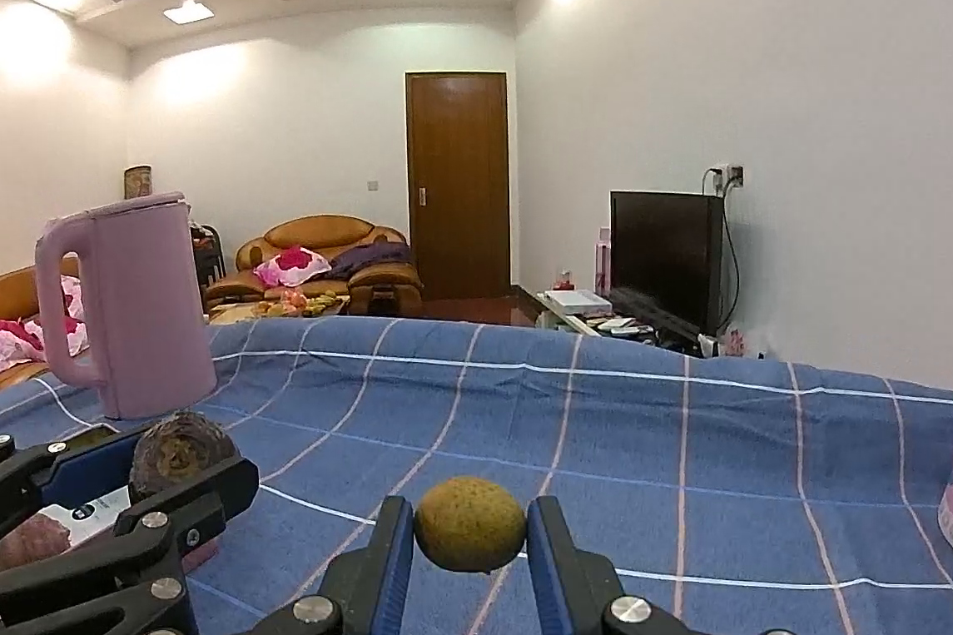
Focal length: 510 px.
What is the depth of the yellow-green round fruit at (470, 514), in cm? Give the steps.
Real size ≈ 2.3 cm
Opposite edges: (470, 477), (470, 572)
Apparent size = 572 - 477 = 95 px
Distance from the camera = focal length · real size / apparent size = 510 · 2.3 / 95 = 12.3 cm
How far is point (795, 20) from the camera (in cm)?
93.2
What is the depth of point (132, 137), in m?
3.52
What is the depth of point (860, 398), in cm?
29.9
